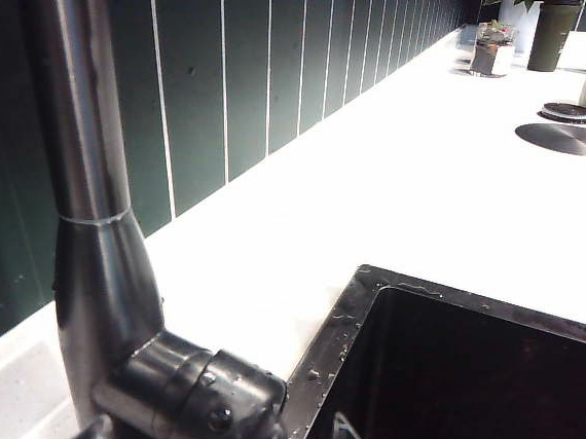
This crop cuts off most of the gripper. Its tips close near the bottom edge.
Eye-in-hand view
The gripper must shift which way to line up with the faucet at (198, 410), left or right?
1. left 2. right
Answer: 1.
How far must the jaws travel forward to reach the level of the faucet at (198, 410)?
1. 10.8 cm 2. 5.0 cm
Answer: 2.
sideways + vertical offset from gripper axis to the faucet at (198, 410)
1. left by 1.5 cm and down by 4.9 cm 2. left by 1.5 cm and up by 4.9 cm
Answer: 1.
